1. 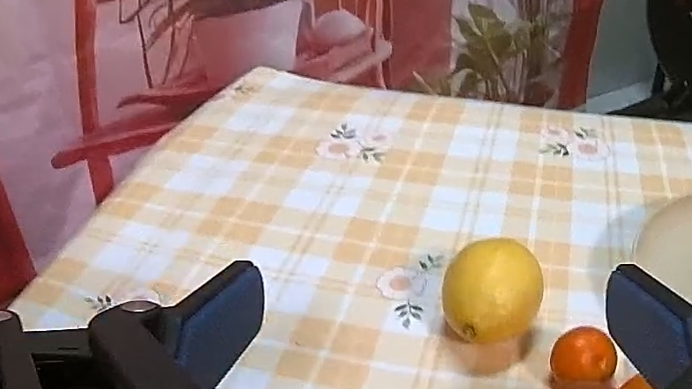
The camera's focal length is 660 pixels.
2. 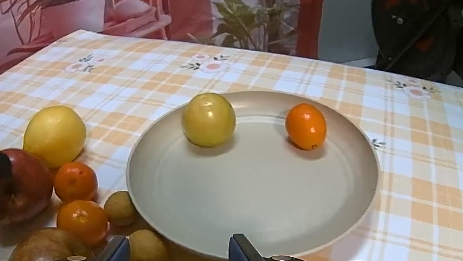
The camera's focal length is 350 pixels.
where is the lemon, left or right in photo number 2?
left
